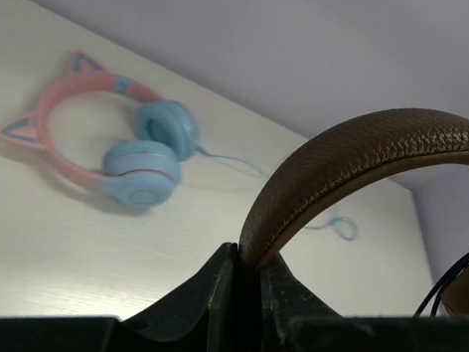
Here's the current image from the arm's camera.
Prompt: Using column numbers that increase to the right, is the column of the brown headband the bigger number compared with the headphones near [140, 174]?
[1] yes
[2] no
Response: 1

Prompt: For an observer opposite the camera and looking at it, does the headphones appear to the left of the brown headband?
[1] no
[2] yes
Response: 1

Prompt: If a background remover erased everything farther away than the nearer of the headphones and the brown headband, would the headphones be erased?
[1] yes
[2] no
Response: 1

Prompt: Which of the headphones or the brown headband could the wrist camera touch with a shorter straight move?
[1] the brown headband
[2] the headphones
Response: 1

